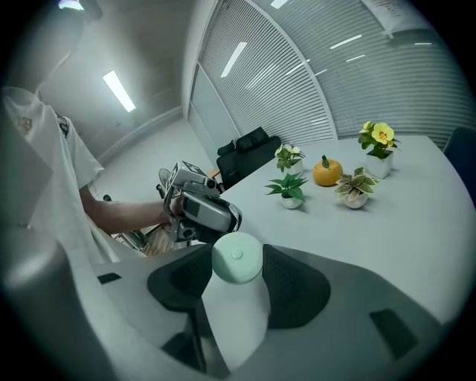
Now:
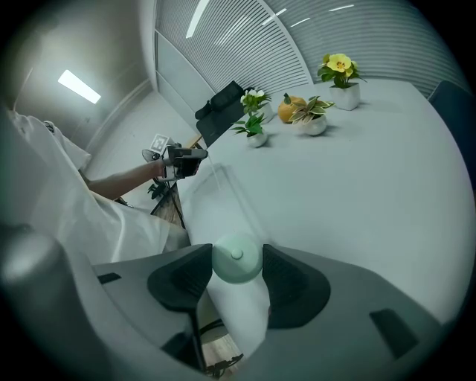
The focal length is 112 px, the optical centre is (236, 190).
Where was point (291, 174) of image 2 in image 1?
[333, 254]
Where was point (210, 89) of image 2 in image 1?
[236, 130]
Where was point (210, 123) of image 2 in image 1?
[231, 163]
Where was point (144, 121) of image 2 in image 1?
[169, 144]
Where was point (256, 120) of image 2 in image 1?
[296, 183]
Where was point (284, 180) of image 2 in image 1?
hidden
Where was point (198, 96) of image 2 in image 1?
[223, 133]
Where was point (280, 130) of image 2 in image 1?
[314, 193]
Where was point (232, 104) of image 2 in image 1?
[256, 149]
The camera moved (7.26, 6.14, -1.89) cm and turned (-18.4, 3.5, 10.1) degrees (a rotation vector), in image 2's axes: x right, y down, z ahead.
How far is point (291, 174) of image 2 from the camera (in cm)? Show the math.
Match in image 1: (333, 254)
Lens distortion: too large to triangulate
Estimated depth ≈ 20.1 cm
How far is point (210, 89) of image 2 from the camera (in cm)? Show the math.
Match in image 1: (236, 130)
Lens distortion: too large to triangulate
Estimated depth ≈ 111.5 cm
